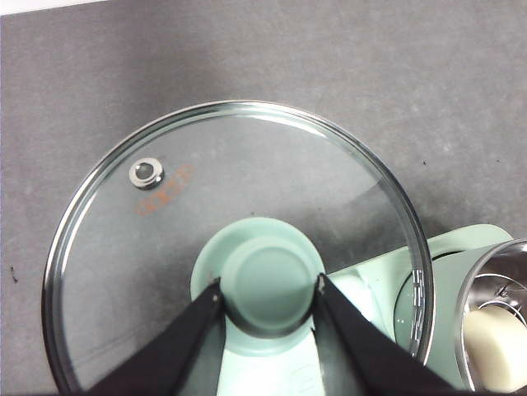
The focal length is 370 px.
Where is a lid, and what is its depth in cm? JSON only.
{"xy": [212, 165], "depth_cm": 39.7}
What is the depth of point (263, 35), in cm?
46.5
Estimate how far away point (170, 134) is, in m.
0.153
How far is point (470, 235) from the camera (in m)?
0.383
